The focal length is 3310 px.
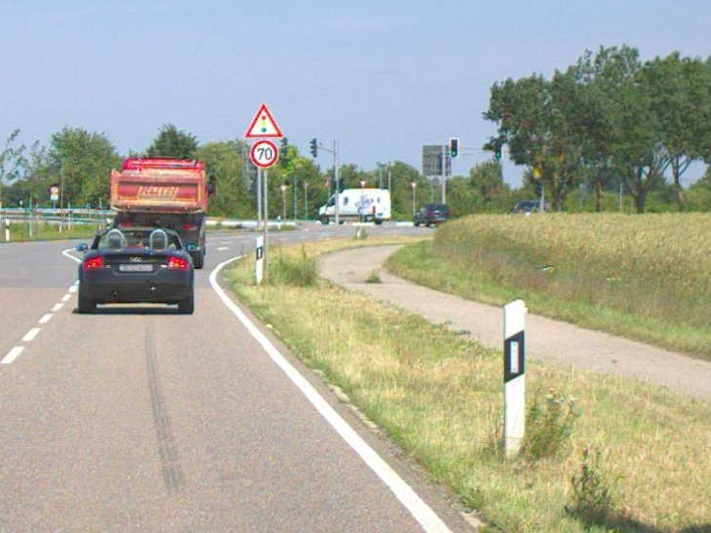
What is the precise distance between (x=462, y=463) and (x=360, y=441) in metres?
2.61

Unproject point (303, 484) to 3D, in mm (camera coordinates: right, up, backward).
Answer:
(-299, -1242, -19027)

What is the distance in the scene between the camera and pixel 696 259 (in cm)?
6142

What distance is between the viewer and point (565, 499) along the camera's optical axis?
17.3m

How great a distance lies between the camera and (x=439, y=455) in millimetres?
21009

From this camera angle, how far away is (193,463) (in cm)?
2012

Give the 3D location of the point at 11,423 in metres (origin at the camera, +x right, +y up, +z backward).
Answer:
(-2.48, -1.13, -23.86)

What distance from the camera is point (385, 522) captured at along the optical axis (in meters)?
16.6

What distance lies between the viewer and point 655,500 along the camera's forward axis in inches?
690

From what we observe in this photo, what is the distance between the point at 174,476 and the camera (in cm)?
1932

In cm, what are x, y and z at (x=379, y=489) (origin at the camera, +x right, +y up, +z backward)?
(14, -124, -1864)

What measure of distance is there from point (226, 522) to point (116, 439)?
602cm

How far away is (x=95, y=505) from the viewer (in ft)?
57.2

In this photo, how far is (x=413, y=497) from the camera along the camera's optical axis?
1814 cm
